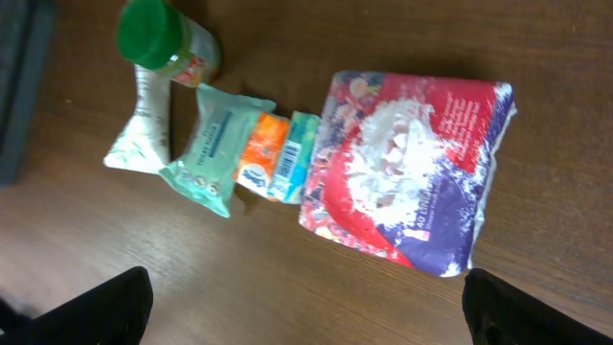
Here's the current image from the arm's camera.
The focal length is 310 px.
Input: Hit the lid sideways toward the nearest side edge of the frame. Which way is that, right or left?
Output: left
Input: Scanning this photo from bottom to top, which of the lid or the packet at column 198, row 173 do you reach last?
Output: the lid
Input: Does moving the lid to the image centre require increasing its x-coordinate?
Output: yes
